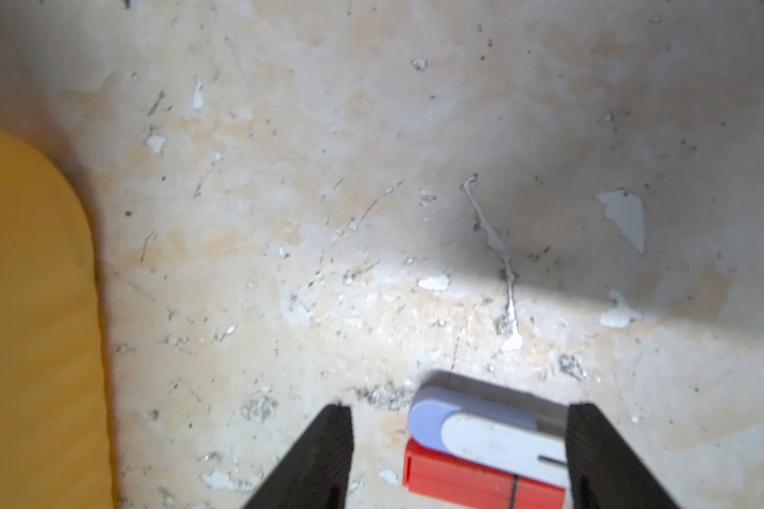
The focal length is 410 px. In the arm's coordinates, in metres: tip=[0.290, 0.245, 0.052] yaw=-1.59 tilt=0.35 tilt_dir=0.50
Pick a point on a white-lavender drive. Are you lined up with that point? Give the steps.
White-lavender drive: pixel (483, 428)
Going straight down, the gripper lands at: (464, 334)
Offset right in the picture: about 0.008 m
Offset up in the picture: about -0.028 m
Picture right, in the arm's axes = (cos(yaw), sin(yaw)) = (cos(-1.59), sin(-1.59)) = (-0.019, -1.000)
Picture up, in the arm's axes = (-sin(yaw), cos(yaw)) = (1.000, -0.019)
Move = offset right * picture right + offset up * picture up = 0.008 * (-0.019, -1.000) + (-0.028) * (1.000, -0.019) = (-0.028, -0.007) m
Target = tip + move = (0.290, 0.245) + (-0.028, -0.007) = (0.262, 0.238) m
Length of the move = sqrt((-0.028)^2 + (-0.007)^2) = 0.029 m
Lined up (within 0.02 m)? 0.029 >= 0.02, so no
